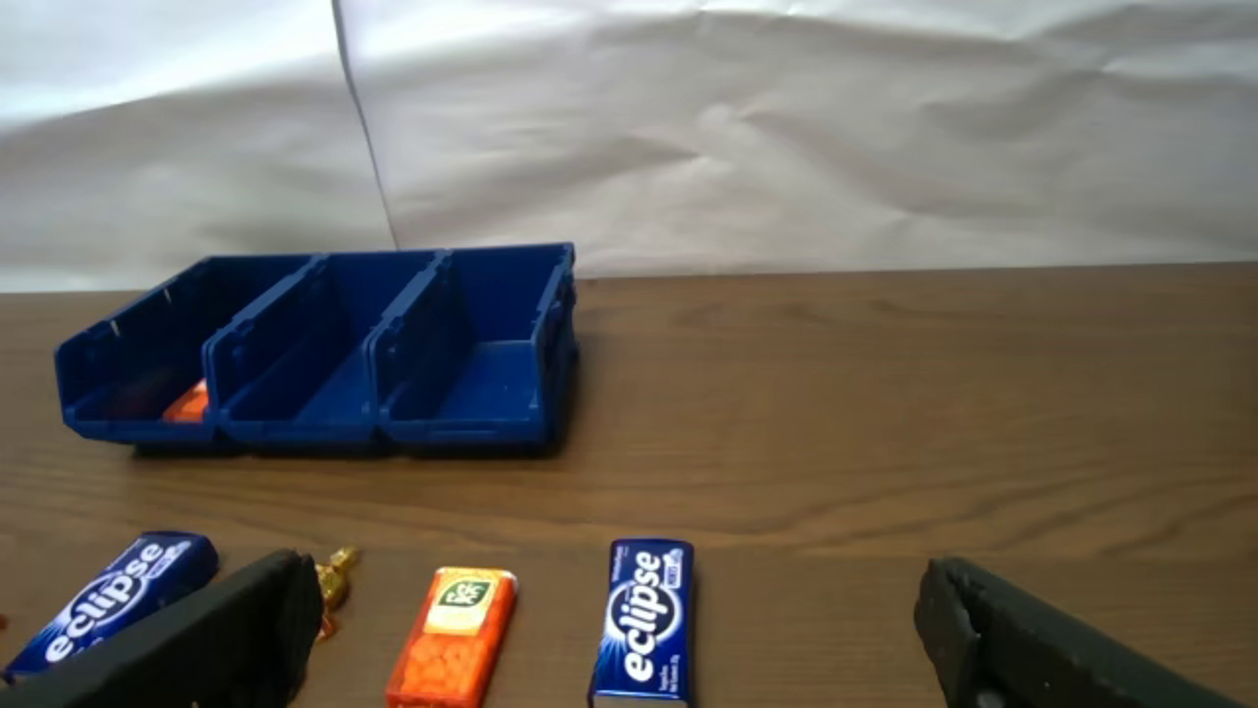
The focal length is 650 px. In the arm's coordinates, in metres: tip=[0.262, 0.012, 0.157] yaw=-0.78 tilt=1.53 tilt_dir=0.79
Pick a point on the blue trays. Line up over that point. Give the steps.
Blue trays: at (295, 394)
Where the gripper would land: below the picture
Gap right in the picture ~ -0.242 m
Gap up in the picture ~ 0.291 m
Picture right, in the arm's axes = (cos(yaw), sin(yaw)) = (cos(-0.78), sin(-0.78)) = (0.711, -0.703)
Picture up, in the arm's axes = (-sin(yaw), cos(yaw)) = (0.703, 0.711)
Move = gap right * picture right + gap up * picture up = -0.242 * (0.711, -0.703) + 0.291 * (0.703, 0.711) = (0.033, 0.377) m
Target = tip + move = (0.262, 0.012) + (0.033, 0.377) = (0.295, 0.389) m
Distance to move = sqrt(0.033**2 + 0.377**2) = 0.378 m
Lined up to begin with (within 0.02 m)? 0.378 >= 0.02, so no
